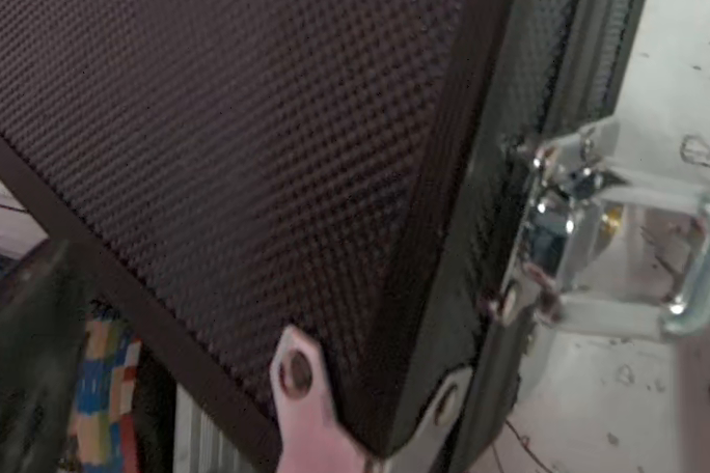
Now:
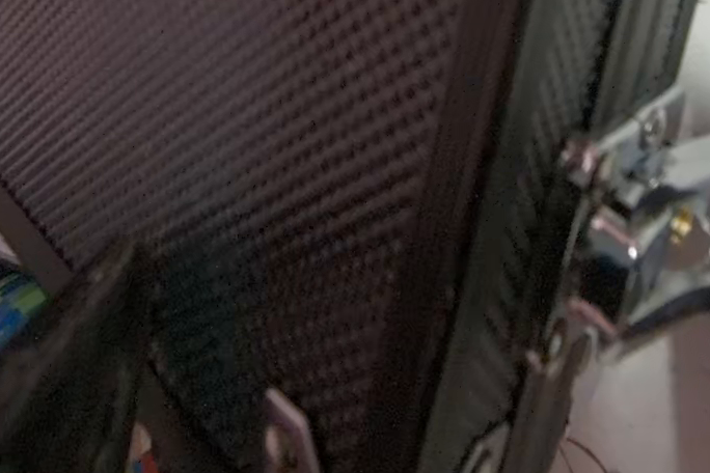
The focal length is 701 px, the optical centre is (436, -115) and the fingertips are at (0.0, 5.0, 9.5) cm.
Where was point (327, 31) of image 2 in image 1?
[354, 46]
